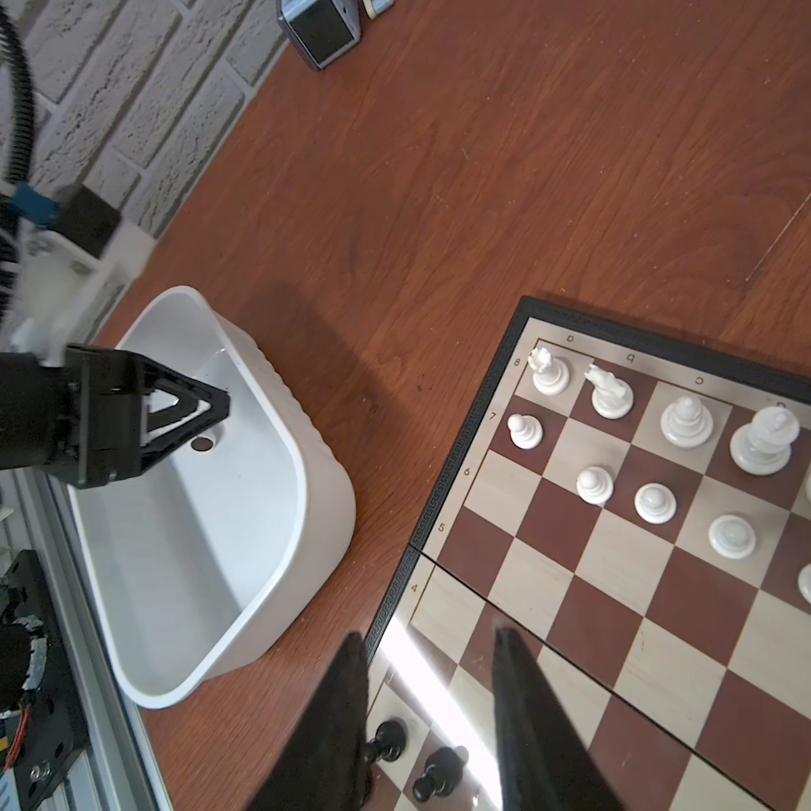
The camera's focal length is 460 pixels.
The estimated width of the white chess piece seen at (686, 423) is 2.1cm.
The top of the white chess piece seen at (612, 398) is 4.8cm above the table.
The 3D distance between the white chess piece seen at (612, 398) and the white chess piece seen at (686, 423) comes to 3.1cm.
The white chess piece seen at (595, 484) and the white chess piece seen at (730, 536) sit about 5.4cm from each other.
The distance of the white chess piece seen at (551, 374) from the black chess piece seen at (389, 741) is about 18.5cm.
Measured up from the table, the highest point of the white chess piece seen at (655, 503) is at 2.5cm.
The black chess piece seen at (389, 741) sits 22.0cm from the camera.
